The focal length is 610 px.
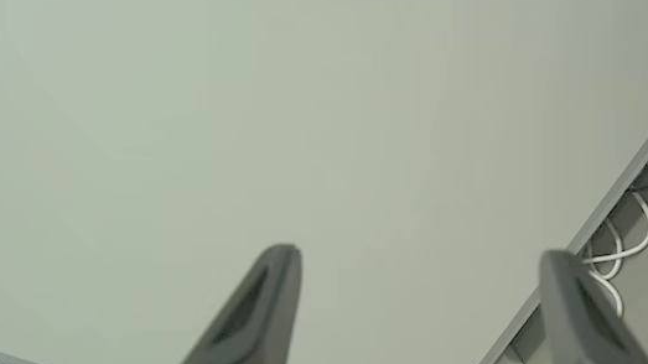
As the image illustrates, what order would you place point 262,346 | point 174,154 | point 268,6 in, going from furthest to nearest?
1. point 174,154
2. point 268,6
3. point 262,346

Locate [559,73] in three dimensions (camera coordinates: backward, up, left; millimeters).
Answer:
(-696, 129, -276)

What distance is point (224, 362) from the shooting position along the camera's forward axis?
0.081 m

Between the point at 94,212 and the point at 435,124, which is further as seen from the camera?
the point at 94,212

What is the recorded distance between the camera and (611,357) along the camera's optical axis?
0.073 meters

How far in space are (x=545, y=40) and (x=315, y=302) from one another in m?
0.465

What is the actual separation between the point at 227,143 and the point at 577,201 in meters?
0.456

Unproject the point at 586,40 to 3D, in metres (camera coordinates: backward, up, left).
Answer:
(-0.675, 0.165, -0.300)

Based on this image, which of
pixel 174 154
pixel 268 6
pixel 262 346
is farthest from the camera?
pixel 174 154

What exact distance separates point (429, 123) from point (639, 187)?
13.33 inches

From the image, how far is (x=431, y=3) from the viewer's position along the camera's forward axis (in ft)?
2.202

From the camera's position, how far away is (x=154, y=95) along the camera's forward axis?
74.2 centimetres

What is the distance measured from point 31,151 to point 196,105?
0.689 feet

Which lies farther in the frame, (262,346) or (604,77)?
(604,77)

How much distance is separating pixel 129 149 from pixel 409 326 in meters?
0.447

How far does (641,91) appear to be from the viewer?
698 millimetres

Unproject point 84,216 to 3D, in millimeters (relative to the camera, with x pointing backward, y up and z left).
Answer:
(-822, -46, 300)

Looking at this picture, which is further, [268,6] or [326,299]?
[326,299]

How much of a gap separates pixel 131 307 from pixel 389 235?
0.376 metres

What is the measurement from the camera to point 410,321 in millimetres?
876

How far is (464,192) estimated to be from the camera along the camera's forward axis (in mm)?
774

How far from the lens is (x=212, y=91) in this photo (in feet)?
2.409

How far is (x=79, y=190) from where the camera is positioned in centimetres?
80.5
